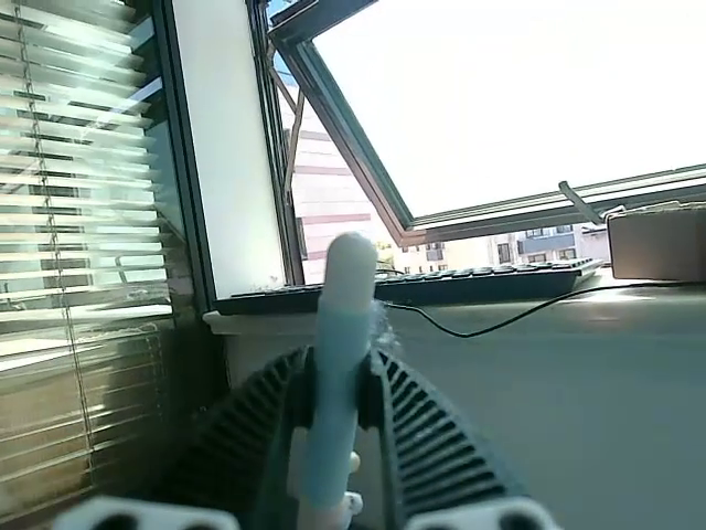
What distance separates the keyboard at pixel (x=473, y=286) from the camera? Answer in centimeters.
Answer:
Estimated at 43.2 centimetres.
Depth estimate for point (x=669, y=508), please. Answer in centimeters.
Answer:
37.9 centimetres, roughly.
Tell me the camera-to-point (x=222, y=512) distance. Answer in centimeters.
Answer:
I'd say 7.4 centimetres.
